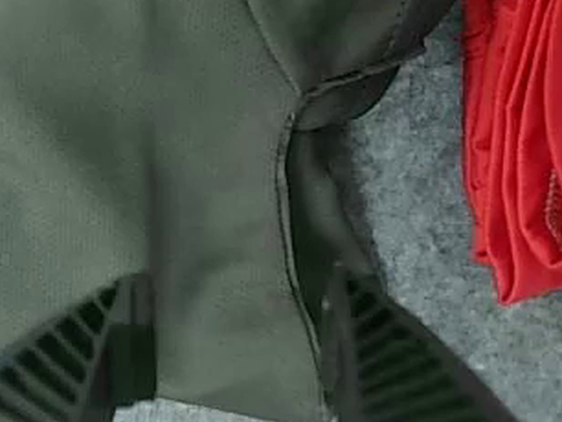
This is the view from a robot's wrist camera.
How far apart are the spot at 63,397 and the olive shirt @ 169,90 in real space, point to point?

~10.3 cm

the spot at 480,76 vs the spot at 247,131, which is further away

the spot at 480,76

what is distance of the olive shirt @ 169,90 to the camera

~18.9 cm

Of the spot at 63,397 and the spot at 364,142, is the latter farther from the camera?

yes

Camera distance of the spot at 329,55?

~20.1 cm

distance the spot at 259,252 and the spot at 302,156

~3.0 cm

